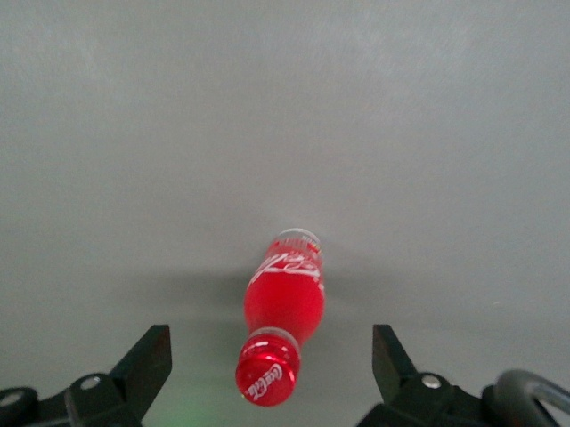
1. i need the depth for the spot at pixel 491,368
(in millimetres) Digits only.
344
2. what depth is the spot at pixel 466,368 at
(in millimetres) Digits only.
345
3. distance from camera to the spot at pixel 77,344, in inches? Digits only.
14.4
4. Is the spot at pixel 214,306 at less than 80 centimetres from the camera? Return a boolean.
true
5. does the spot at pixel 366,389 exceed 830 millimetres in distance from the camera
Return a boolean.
false
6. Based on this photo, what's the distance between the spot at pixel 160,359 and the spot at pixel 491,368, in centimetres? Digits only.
34.7
